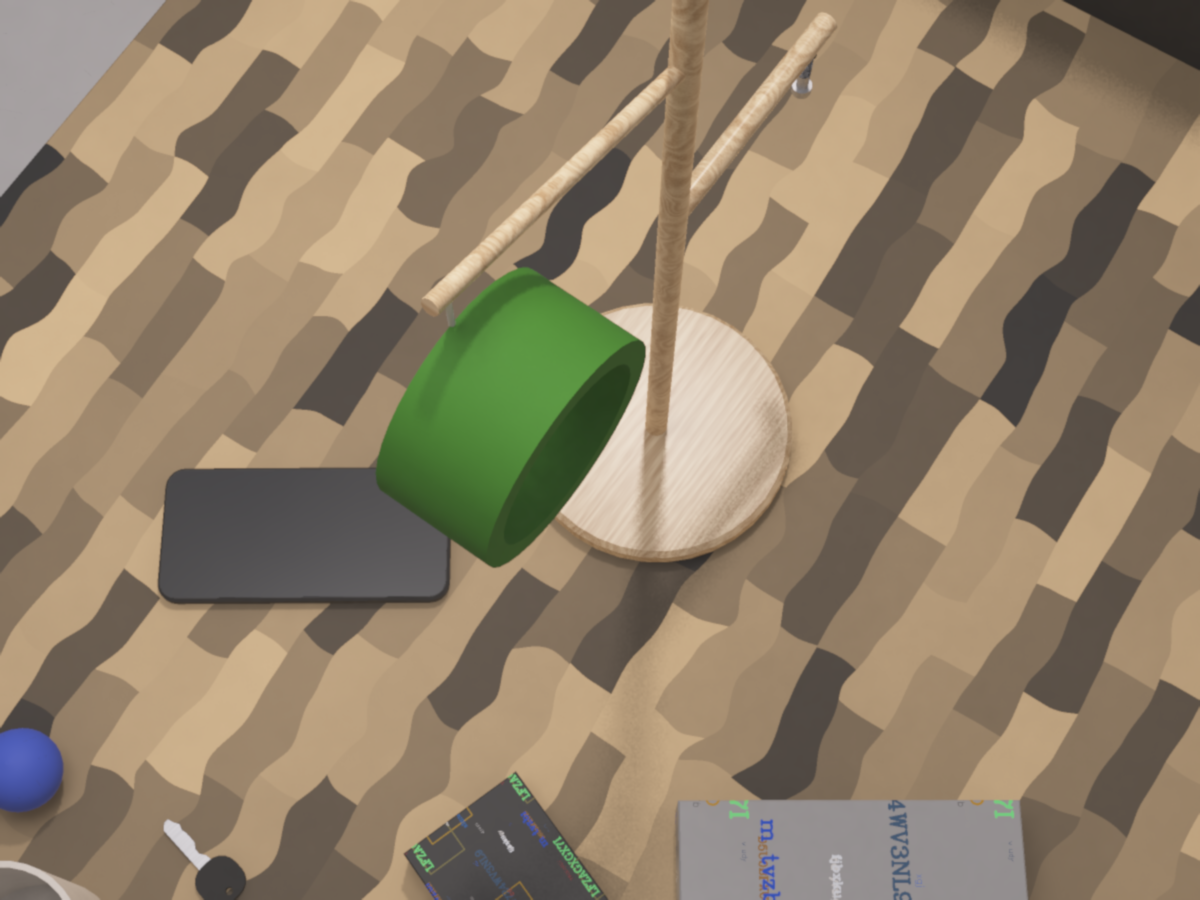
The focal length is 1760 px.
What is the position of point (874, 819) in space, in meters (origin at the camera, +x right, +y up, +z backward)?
(0.138, -0.186, -0.889)

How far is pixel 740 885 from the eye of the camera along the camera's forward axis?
878 millimetres

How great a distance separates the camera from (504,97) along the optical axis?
3.529 ft

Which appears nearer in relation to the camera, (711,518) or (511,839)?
(511,839)

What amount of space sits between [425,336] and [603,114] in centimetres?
18.0

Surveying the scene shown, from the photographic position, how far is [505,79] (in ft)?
3.543

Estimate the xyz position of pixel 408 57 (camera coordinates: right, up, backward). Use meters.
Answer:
(-0.118, 0.242, -1.085)

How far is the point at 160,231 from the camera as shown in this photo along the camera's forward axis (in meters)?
1.044

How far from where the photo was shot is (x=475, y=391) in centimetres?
58.1

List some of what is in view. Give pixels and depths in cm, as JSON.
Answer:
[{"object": "phone", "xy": [295, 539], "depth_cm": 97.0}, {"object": "ball", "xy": [28, 769], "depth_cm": 89.5}]

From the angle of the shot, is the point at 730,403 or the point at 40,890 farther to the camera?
the point at 730,403

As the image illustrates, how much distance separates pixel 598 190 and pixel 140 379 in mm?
290

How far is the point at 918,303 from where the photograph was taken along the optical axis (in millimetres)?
1028

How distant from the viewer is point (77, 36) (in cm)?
219.4

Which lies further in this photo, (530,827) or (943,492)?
(943,492)

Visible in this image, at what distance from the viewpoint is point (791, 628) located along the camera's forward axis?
96.1 cm

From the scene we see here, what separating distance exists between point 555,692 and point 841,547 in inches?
6.99

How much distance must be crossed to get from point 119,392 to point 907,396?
1.478ft
